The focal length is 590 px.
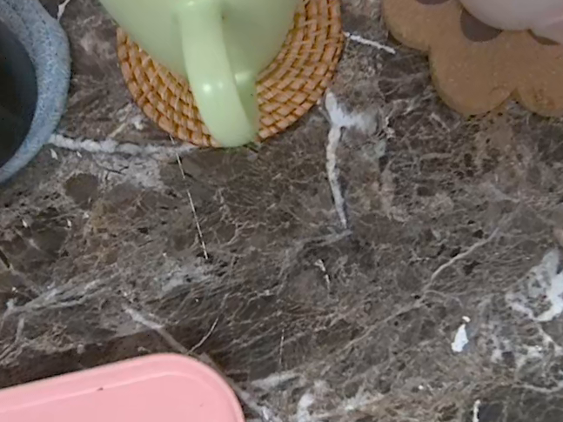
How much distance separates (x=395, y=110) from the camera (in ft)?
0.90

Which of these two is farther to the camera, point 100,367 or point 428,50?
point 428,50

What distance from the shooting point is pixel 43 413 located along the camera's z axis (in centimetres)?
25.6

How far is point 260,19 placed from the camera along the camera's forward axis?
207 millimetres

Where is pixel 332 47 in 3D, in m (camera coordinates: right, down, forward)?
(0.023, -0.069, 0.276)

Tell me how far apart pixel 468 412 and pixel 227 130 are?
15.5 centimetres

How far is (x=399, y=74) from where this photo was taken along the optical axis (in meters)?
0.28

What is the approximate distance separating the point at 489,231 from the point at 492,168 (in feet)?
0.09

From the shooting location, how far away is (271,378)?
256mm

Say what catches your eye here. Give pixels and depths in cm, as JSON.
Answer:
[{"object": "paw coaster", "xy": [485, 59], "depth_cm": 26.8}, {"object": "rattan coaster", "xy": [311, 38], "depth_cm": 27.7}, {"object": "blue-grey coaster", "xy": [43, 38], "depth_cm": 28.4}]

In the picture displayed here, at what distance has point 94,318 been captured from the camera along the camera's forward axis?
26.6cm

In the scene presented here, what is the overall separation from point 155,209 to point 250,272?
5.3cm

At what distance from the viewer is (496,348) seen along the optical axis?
0.25m

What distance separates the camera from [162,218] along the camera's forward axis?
0.27 metres

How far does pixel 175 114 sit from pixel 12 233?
0.10 metres

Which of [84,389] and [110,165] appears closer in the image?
[84,389]

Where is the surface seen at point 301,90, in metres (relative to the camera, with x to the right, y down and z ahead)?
(0.008, -0.050, 0.273)
